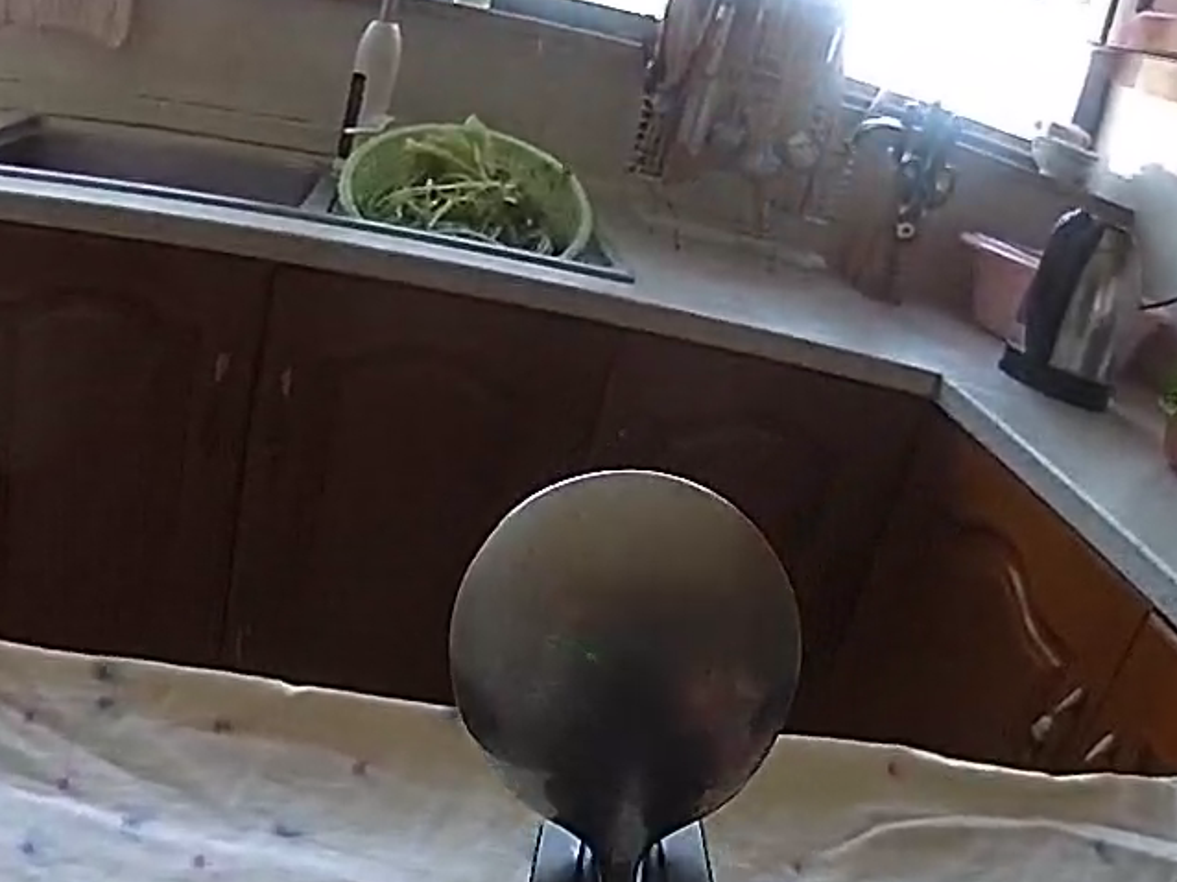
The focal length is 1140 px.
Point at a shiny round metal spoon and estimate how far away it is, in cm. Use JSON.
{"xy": [624, 635], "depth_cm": 10.9}
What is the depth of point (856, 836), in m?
0.480
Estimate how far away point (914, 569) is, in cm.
121.0
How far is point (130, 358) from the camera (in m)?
1.080
